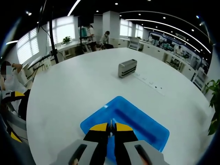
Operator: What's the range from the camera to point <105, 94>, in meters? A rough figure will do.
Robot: 0.25 meters
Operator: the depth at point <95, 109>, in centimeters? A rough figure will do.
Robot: 21 centimeters
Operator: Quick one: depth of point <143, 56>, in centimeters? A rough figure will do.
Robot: 64 centimeters
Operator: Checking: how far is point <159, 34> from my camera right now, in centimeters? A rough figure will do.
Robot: 349 centimeters
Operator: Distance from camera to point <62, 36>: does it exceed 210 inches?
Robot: no
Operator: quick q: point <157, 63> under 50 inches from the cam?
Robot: yes
